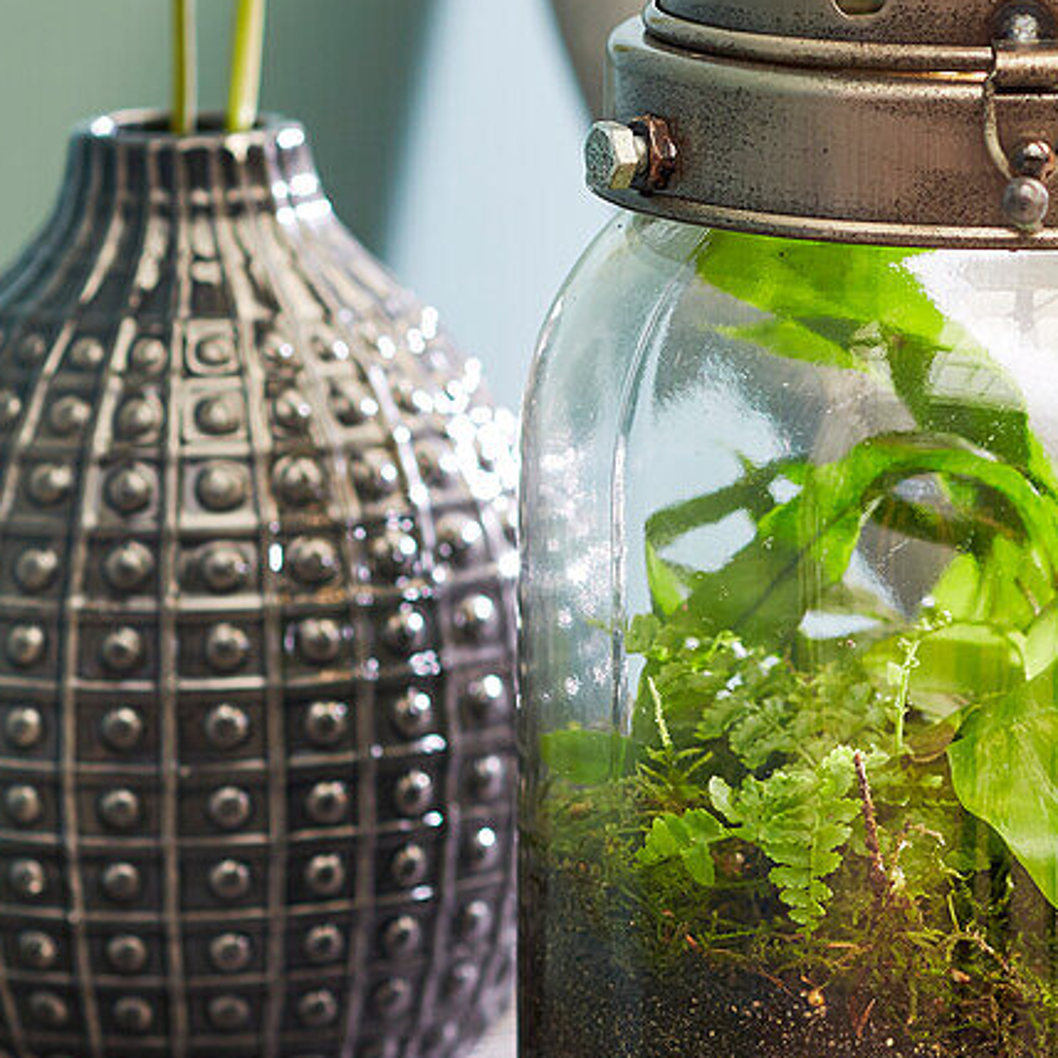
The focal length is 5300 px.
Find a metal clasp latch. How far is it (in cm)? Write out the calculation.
Location: (1022, 87)
Edges: (1024, 8), (1029, 233)
Span in the image = sqrt((1029 - 1024)^2 + (233 - 8)^2) = 225 px
Actual span: about 3.1 cm
Distance = focal length * actual span / span in the image = 5300 * 3.1 / 225 = 73.0 cm
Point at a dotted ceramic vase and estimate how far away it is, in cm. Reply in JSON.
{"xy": [176, 656], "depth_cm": 84.4}
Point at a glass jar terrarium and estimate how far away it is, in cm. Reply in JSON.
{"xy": [1012, 552], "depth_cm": 74.3}
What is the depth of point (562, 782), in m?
0.789
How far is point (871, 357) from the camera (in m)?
0.754
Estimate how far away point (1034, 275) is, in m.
0.756
